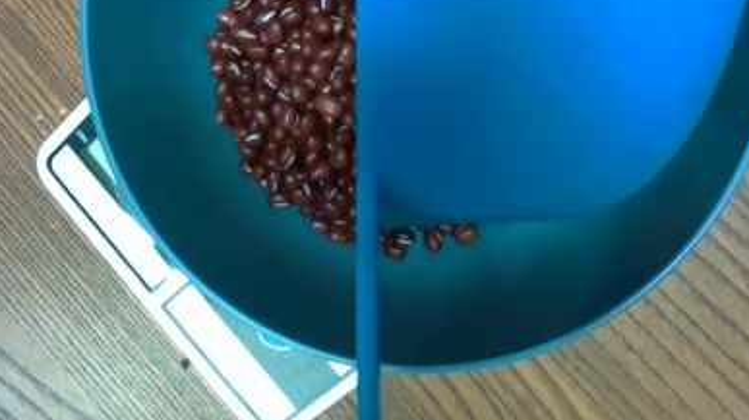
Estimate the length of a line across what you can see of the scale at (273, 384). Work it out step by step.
Actual size ≈ 15.3 cm
Edge pixels: (44, 141), (315, 415)
Size in pixels = sqrt((315 - 44)^2 + (415 - 141)^2) = 385 px
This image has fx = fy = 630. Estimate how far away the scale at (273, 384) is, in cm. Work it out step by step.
Depth = focal length * actual size / size in pixels = 630 * 15.3 / 385 = 25.0 cm
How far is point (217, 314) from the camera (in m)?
0.247
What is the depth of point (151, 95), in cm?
17.6
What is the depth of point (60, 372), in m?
0.272
